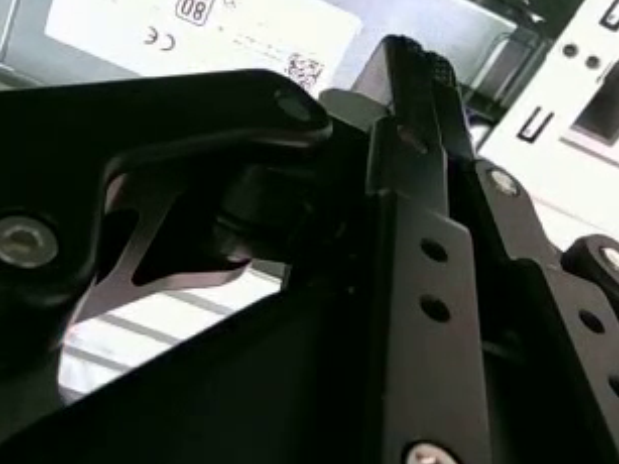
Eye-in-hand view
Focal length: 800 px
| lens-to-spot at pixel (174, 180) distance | 10.1 centimeters |
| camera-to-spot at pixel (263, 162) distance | 11.0 centimeters |
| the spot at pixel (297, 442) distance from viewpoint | 7.4 centimeters |
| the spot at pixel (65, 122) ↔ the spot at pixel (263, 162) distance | 2.9 centimeters |
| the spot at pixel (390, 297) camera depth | 8.2 centimeters |
